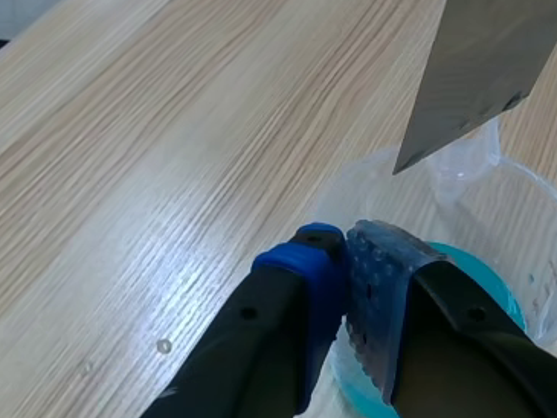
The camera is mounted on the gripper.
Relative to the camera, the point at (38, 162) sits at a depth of 34.9 centimeters.
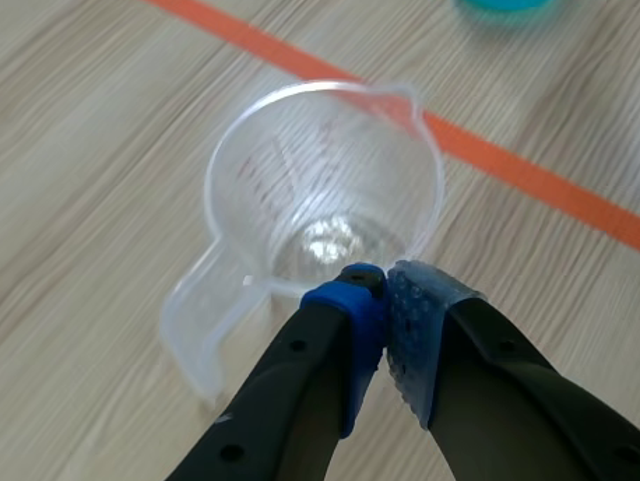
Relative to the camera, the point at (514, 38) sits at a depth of 35.2 centimeters.
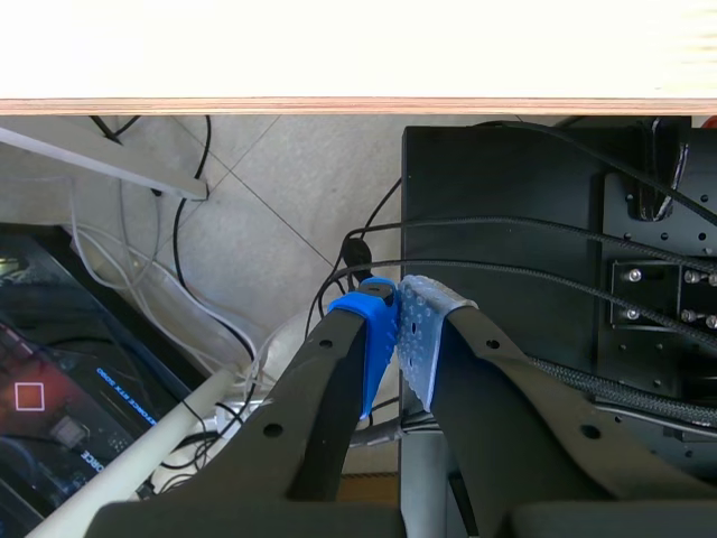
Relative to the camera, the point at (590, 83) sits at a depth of 12.5 centimeters.
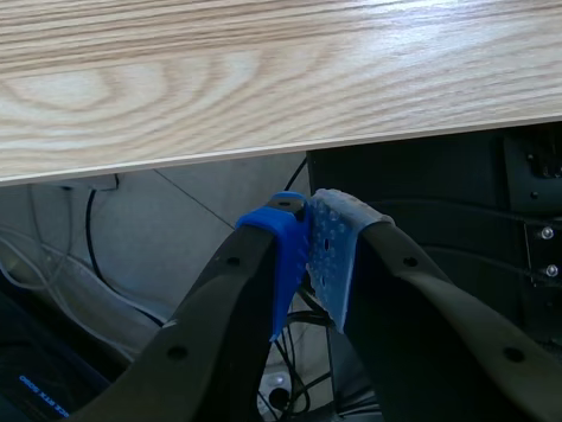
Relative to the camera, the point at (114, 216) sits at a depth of 89.9 centimeters.
